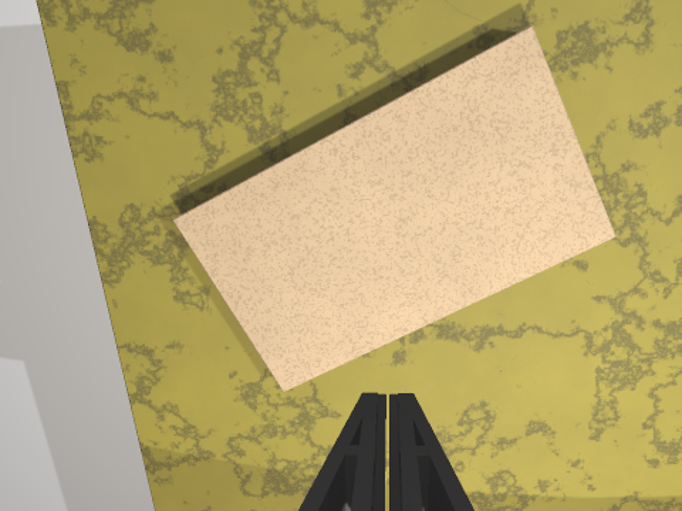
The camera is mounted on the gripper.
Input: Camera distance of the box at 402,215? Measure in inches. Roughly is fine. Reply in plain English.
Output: Somewhere near 11 inches.
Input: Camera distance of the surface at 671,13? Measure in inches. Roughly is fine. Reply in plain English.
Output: Somewhere near 10 inches.
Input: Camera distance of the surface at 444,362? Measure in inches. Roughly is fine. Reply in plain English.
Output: Somewhere near 13 inches.
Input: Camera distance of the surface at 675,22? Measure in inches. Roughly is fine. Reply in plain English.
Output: Somewhere near 10 inches.
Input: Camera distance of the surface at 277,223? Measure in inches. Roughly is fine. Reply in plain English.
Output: Somewhere near 12 inches.
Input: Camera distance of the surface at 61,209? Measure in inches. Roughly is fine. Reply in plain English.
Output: Somewhere near 45 inches.
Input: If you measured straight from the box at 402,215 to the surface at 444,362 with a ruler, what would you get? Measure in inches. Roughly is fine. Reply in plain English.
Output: Looks like 5 inches.
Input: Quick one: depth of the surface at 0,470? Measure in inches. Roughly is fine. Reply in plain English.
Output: It's roughly 53 inches from the lens.
